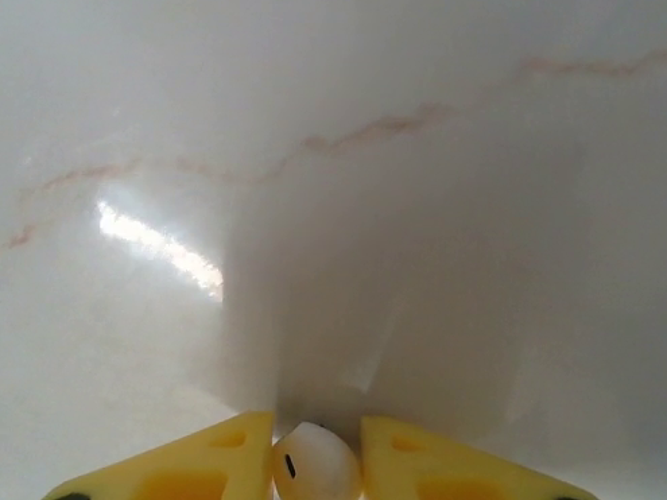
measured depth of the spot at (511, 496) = 7 centimetres
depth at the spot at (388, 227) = 7 centimetres
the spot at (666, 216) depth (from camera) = 7 centimetres
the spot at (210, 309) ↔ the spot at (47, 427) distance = 5 centimetres
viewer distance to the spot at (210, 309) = 9 centimetres
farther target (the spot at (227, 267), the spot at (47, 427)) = The spot at (47, 427)
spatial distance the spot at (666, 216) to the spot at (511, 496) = 4 centimetres
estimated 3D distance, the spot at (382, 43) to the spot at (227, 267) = 4 centimetres
